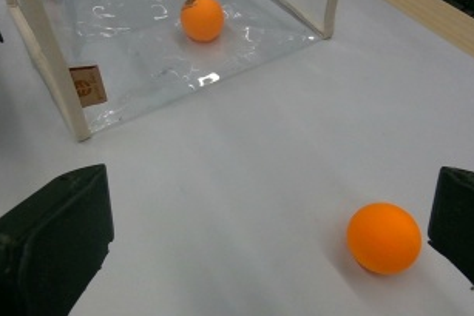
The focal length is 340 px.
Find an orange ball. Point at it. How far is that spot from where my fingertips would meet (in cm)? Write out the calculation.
Where the fingertips would meet: pixel (268, 176), depth ≈ 11.2 cm
Orange ball: pixel (385, 238), depth ≈ 17.8 cm
Ahead = object depth − fingertip depth = 17.8 − 11.2 = 6.6 cm
Right of the fingertips ≈ 6.8 cm
Down from the fingertips ≈ 3.7 cm
Total distance = √(ahead² + right² + down²) = √(6.6² + 6.8² + 3.7²) = 10.2 cm
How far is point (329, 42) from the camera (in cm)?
32.6
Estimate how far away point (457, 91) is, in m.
0.291
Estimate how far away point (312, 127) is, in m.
0.264
